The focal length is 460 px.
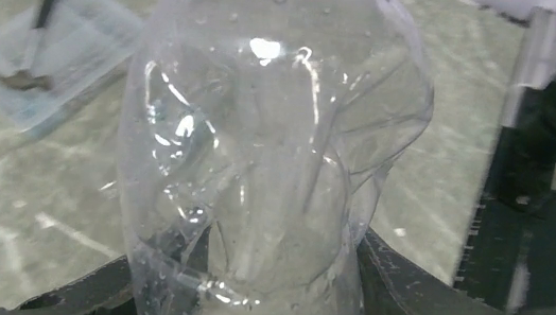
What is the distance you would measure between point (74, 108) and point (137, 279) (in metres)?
0.52

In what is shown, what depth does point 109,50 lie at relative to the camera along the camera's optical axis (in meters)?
0.57

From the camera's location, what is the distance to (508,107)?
0.63 meters

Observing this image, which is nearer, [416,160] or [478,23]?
[416,160]

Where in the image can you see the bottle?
(272, 174)

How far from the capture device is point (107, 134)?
0.55 metres

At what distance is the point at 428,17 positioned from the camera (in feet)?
2.31

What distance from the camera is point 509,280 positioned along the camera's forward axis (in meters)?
0.50

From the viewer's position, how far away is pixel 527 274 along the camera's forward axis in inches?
19.83

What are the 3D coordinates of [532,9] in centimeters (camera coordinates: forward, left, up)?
(74.3, -42.2, 24.6)

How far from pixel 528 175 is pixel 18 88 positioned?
610 mm

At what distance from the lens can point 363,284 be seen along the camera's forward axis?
104 millimetres

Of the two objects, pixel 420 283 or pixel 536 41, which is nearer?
pixel 420 283

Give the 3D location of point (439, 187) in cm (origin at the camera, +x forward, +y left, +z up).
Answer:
(55.6, -20.0, -3.7)

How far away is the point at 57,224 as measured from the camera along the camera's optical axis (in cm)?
49.2

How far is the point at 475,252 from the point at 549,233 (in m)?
0.10

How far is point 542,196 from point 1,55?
2.193 feet
